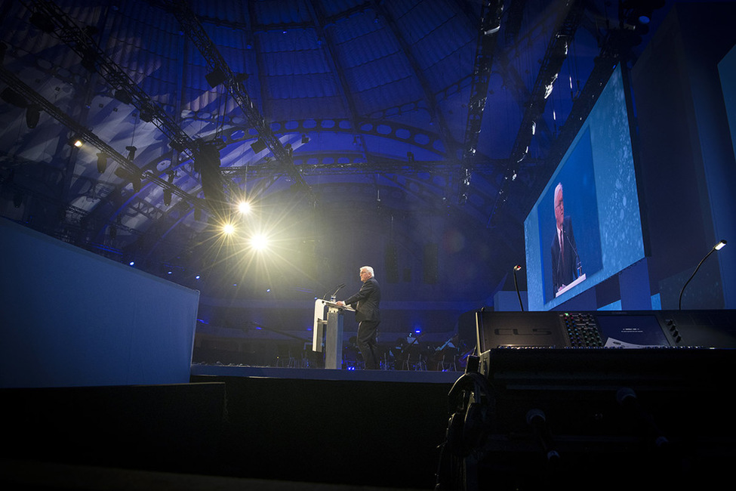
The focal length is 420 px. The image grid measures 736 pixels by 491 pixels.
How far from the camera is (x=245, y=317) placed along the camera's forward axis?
16359mm

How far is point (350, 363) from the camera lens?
30.7 feet

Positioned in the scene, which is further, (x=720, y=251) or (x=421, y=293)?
(x=421, y=293)

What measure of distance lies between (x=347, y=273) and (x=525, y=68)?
9869 millimetres

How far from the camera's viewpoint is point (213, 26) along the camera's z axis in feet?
29.4

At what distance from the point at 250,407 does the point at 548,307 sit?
13.0ft

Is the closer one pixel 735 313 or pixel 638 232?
pixel 735 313

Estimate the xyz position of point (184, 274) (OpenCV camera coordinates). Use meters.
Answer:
(-6.70, 1.06, 15.45)

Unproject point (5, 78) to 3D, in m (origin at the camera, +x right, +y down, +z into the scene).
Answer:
(-6.01, -2.76, 7.01)

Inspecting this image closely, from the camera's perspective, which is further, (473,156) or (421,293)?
(421,293)

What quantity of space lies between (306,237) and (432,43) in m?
7.72

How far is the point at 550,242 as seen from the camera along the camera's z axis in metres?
5.15

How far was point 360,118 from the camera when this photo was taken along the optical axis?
10.6m

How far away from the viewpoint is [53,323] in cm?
149

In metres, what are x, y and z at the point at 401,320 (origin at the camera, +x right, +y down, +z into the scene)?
(1.19, 2.70, 15.21)

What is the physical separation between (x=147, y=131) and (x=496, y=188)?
9109 mm

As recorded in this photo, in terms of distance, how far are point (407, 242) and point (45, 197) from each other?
35.8 ft

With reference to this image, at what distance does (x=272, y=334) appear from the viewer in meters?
15.6

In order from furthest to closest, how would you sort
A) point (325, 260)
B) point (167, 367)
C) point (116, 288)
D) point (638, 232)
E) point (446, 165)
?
point (325, 260) → point (446, 165) → point (638, 232) → point (167, 367) → point (116, 288)

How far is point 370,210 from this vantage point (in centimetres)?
1560

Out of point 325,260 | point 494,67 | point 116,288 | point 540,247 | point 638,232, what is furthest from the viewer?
point 325,260

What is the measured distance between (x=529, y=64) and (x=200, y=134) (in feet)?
26.9

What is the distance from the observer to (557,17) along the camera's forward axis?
235 inches
